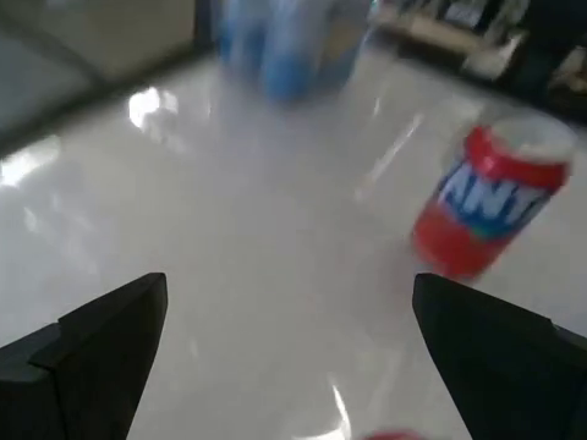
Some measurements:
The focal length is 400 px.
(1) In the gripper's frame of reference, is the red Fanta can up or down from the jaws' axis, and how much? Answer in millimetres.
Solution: 3 millimeters up
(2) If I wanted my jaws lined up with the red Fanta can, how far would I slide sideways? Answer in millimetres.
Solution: 140 millimeters right
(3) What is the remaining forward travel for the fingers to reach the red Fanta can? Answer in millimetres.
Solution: 138 millimeters
